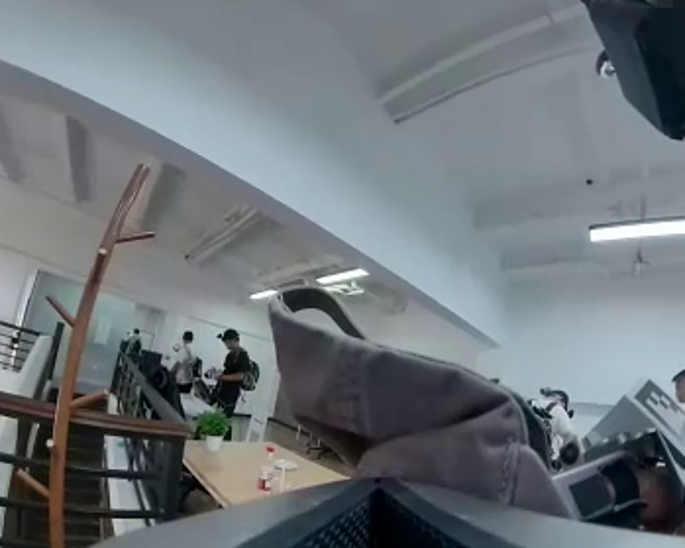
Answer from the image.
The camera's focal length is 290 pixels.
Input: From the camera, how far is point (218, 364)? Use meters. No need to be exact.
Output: The depth at point (218, 364) is 4.8 metres.
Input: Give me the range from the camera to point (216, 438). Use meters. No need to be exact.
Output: The range from the camera to point (216, 438) is 1.5 metres.
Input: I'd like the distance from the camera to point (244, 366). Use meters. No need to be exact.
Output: The estimated depth of point (244, 366) from the camera is 3.5 metres.
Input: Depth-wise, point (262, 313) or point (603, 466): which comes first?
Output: Measured from the camera, the closer of point (262, 313) and point (603, 466) is point (603, 466).
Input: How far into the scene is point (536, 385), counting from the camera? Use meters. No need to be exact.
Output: The z-distance from the camera to point (536, 385) is 3.3 metres.
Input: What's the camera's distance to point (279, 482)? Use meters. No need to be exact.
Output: Seen from the camera, point (279, 482) lies at a depth of 1.2 metres.
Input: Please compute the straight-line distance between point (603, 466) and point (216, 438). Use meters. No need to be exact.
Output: The distance from point (603, 466) to point (216, 438) is 1.8 metres.
